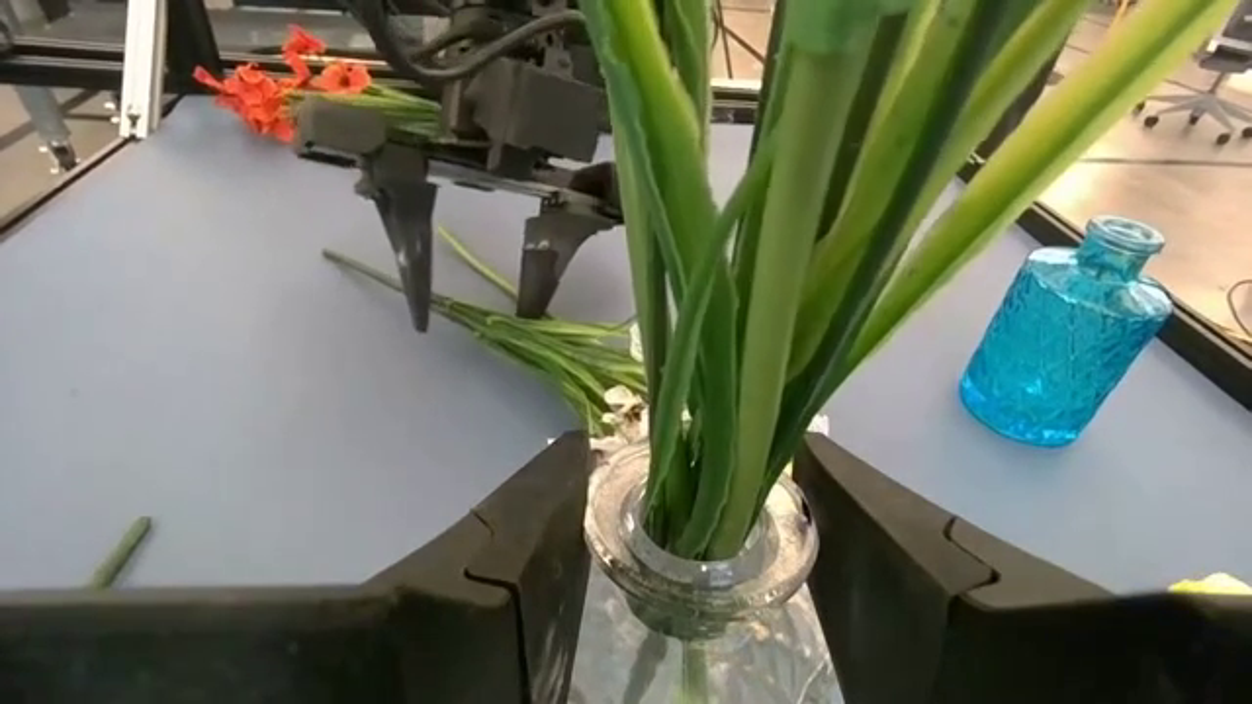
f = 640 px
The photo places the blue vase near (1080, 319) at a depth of 0.295 m.
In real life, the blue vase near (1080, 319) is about 0.119 m long.
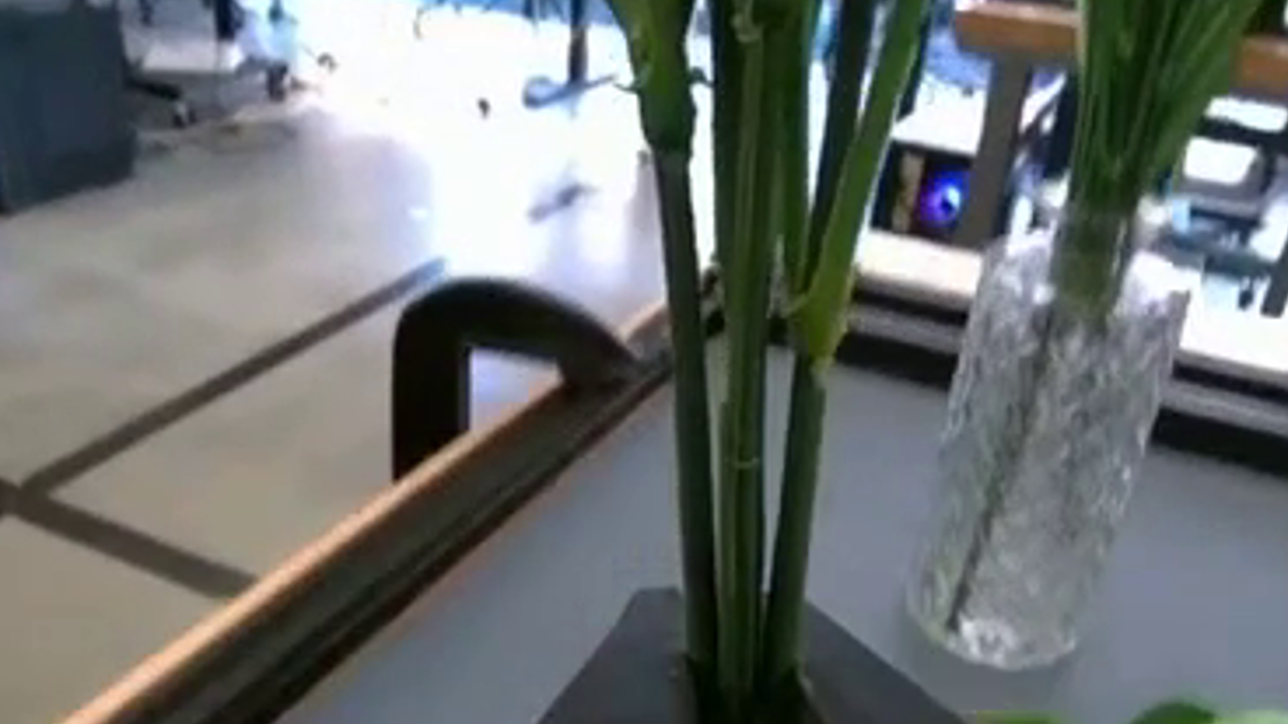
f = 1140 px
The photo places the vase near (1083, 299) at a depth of 0.287 m.
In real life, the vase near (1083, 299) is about 0.129 m long.
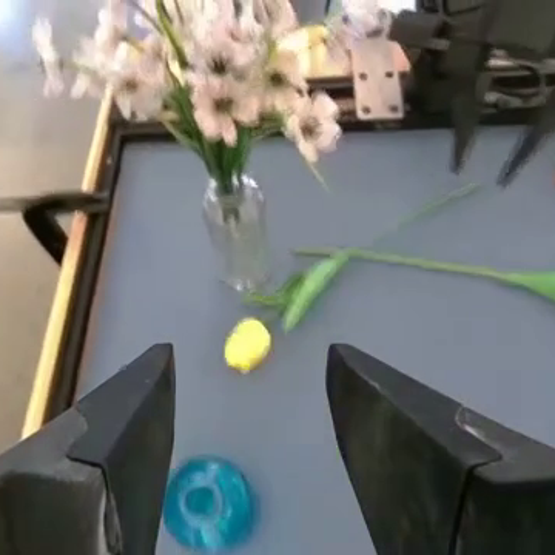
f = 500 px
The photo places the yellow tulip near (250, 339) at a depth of 0.451 m.
